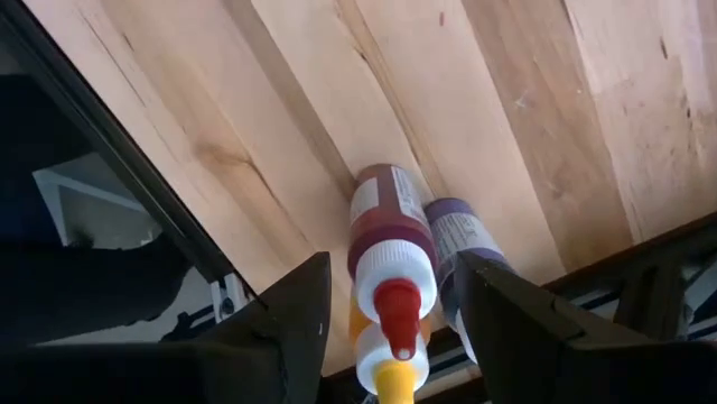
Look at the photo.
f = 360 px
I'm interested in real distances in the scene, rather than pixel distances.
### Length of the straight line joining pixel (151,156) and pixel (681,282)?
29.2 centimeters

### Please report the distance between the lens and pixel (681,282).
19.1 centimeters

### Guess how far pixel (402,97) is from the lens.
18.7 centimeters

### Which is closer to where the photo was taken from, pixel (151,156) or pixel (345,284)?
Pixel (151,156)

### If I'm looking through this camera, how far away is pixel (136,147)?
19.5 centimeters

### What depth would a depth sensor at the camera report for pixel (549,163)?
20.0 centimeters

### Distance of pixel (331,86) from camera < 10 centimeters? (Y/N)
N

